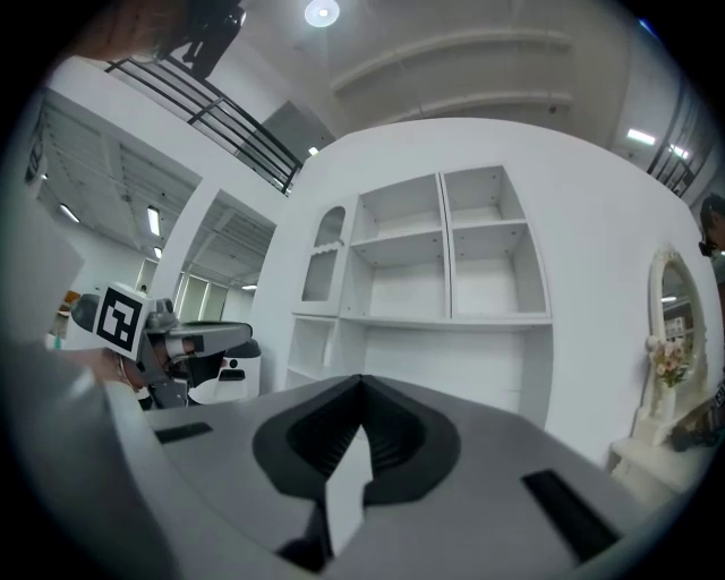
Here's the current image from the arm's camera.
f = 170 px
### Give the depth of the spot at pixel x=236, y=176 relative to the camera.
1.41 meters

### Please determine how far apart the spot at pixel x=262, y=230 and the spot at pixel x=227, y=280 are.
4.10 meters

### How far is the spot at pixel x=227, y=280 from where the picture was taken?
4.84 meters

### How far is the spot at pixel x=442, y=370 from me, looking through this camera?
0.62 meters

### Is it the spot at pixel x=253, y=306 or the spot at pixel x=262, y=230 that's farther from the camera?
the spot at pixel x=262, y=230

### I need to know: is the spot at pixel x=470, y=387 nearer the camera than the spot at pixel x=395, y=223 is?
yes

